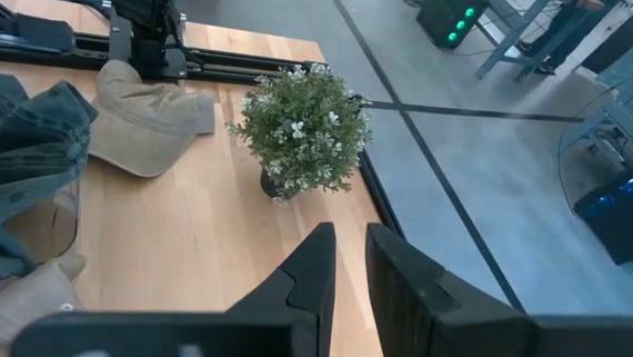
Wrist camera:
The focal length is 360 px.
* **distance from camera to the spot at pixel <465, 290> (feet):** 0.2
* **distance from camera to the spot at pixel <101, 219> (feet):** 1.5
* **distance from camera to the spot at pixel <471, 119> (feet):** 9.0
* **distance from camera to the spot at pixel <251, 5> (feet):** 8.7
